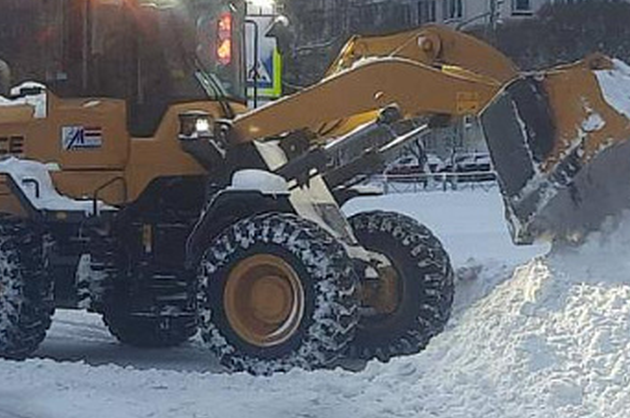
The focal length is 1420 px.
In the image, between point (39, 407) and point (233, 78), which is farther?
point (233, 78)

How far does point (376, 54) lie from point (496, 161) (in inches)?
70.8

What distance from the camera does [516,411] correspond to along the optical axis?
8.42m

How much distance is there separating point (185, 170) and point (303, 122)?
3.84 ft

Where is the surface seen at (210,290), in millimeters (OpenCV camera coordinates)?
(-753, 588, 10335)

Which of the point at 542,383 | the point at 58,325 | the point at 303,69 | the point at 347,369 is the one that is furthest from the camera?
the point at 303,69

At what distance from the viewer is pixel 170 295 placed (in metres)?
11.5

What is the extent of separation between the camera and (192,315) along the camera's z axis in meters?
11.8

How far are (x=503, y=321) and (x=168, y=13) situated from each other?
13.2 feet

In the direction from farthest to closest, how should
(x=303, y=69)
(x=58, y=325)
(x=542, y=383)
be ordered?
(x=303, y=69) > (x=58, y=325) > (x=542, y=383)

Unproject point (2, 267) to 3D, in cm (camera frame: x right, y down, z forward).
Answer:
(-246, 46, 1133)

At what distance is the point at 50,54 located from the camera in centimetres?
1187

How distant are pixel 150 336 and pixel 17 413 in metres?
3.49

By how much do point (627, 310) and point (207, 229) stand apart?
342 centimetres

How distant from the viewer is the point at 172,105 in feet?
37.6

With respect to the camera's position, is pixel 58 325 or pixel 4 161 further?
pixel 58 325

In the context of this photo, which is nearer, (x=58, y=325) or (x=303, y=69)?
(x=58, y=325)

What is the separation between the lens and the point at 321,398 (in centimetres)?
904

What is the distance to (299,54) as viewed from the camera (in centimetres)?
3261

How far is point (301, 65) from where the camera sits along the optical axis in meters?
34.5

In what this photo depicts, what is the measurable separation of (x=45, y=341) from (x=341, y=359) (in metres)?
3.42

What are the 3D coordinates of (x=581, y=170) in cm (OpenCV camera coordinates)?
(181, -26, 954)

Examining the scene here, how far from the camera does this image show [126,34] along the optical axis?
37.7 ft
